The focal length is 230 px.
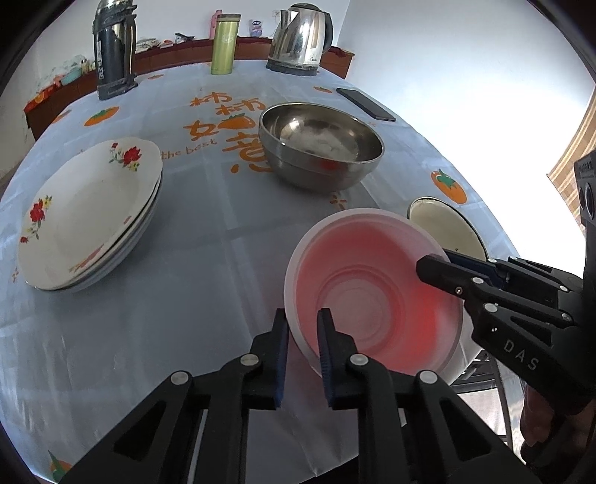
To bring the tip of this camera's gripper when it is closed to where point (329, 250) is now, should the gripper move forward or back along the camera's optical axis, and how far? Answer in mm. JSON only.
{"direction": "forward", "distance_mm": 20}

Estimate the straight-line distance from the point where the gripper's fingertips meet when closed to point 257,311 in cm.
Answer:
3.9

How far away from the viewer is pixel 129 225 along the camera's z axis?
123 mm

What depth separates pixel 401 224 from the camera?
146 millimetres

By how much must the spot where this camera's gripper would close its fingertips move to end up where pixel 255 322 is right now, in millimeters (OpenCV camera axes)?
(-31, 10, 20)

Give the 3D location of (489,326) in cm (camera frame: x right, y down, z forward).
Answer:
(8.4, 3.1, 7.2)

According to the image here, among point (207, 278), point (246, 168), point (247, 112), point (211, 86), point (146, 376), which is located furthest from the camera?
point (211, 86)

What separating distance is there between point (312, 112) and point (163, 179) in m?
0.18

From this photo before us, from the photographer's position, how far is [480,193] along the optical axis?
1155 millimetres

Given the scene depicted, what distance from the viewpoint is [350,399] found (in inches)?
2.52

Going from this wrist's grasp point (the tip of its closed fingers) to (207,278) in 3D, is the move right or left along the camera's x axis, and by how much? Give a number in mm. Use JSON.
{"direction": "left", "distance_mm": 69}

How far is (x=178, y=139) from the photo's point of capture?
9.60 inches

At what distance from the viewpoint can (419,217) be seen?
0.639 ft

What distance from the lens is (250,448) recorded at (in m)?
0.10

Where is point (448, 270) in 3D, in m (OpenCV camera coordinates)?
(0.091, 0.009, 0.120)

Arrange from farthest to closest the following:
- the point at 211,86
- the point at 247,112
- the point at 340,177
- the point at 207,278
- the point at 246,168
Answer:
the point at 211,86, the point at 247,112, the point at 246,168, the point at 340,177, the point at 207,278

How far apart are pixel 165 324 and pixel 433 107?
194.4 centimetres

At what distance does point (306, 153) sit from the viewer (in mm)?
165

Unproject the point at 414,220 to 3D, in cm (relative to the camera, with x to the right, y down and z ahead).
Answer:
(10.4, -3.3, 19.0)

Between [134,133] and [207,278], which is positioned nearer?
[207,278]

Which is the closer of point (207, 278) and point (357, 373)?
point (357, 373)

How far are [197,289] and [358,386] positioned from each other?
12.9 centimetres

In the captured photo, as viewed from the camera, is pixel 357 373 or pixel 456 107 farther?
pixel 456 107

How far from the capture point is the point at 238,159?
0.777 ft

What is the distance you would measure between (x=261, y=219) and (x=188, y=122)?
22.6cm

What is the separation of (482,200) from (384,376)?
1.501 feet

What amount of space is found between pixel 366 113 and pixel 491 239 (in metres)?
0.36
